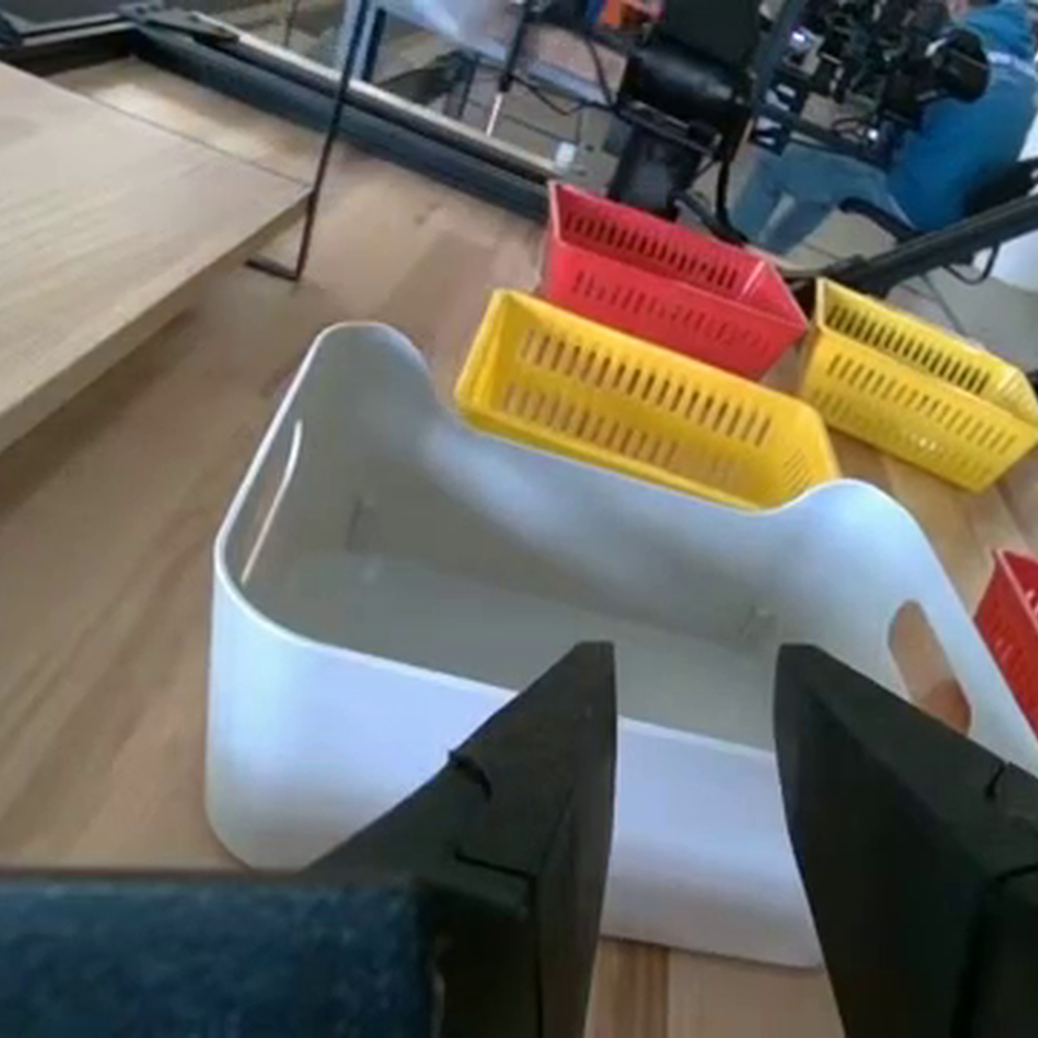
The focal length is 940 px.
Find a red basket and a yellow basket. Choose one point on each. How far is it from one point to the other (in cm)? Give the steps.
Red basket: at (641, 275), depth: about 49.4 cm
Yellow basket: at (903, 387), depth: about 54.2 cm
Gap across the image: about 16.2 cm
Depth gap = 54.2 - 49.4 = 4.8 cm
Straight-line distance = sqrt(gap across the image^2 + depth gap^2) = sqrt(16.2^2 + 4.8^2) = 16.9 cm
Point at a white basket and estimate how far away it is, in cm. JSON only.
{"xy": [436, 552], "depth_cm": 33.0}
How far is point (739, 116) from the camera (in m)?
0.61
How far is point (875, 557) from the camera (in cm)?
30.7
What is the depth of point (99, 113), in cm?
43.4
